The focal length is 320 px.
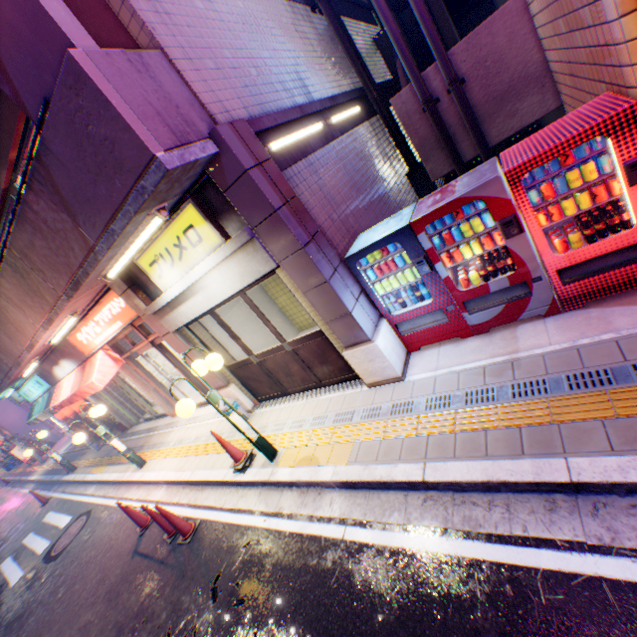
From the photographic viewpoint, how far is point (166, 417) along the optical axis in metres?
11.6

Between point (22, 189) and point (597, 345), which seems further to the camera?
point (22, 189)

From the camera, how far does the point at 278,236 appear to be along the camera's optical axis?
4398mm

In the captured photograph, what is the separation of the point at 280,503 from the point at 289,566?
3.31ft

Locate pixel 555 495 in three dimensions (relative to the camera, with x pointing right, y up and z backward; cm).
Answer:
(216, -161, -290)

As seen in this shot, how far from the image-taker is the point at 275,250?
4559 millimetres

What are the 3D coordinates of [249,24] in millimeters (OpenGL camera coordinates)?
(-1171, 4978, -5391)

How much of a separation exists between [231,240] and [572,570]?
495 cm

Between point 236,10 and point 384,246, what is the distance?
4677mm

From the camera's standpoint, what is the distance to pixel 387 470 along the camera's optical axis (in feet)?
13.1

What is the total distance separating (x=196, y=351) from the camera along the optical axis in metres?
7.05

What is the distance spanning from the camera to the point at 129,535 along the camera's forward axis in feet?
23.1

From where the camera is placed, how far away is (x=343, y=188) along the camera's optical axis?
6.12 m

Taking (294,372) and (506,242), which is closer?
(506,242)

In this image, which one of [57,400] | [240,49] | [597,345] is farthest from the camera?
[57,400]

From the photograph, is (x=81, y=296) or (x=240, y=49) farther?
(x=81, y=296)

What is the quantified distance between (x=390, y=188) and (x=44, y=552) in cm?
1417

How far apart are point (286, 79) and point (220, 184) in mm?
3063

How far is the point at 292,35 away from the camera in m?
6.57

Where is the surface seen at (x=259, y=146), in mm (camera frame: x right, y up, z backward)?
(-803, 2327, -4316)

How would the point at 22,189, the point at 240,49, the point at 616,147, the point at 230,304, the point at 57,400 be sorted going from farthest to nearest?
the point at 57,400, the point at 230,304, the point at 240,49, the point at 22,189, the point at 616,147

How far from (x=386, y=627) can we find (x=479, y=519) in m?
1.30

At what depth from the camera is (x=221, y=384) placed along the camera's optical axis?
7430mm
